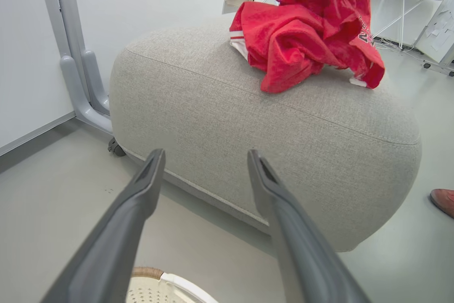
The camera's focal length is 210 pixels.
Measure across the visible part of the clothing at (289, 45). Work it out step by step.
Actual size ≈ 19.9 cm
Edges: (236, 48), (373, 42)
Size in pixels = √((373 − 236)² + (48 − 42)²) = 137 px
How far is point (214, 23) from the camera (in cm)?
45.6
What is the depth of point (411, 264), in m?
0.47
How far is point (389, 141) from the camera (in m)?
0.26
